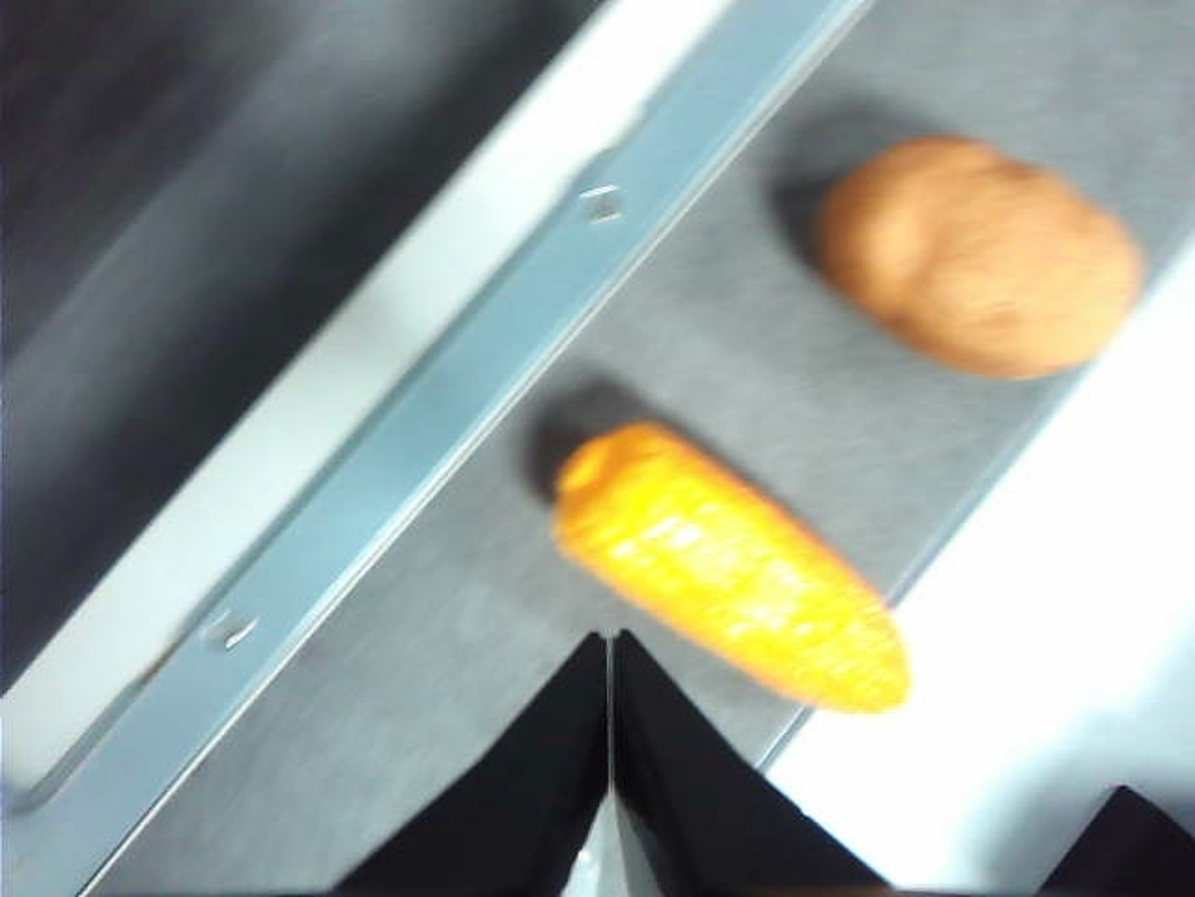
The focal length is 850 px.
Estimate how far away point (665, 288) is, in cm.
25.6
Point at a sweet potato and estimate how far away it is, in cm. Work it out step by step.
Position in the image: (979, 255)
Opposite edges: (850, 172), (1107, 343)
Apparent size = √((1107 - 850)² + (343 - 172)²) = 309 px
True size ≈ 8.2 cm
Distance = focal length · true size / apparent size = 850 · 8.2 / 309 = 22.6 cm
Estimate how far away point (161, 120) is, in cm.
21.4
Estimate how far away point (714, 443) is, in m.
0.268
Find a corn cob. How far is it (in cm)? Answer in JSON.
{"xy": [729, 569], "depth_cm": 22.6}
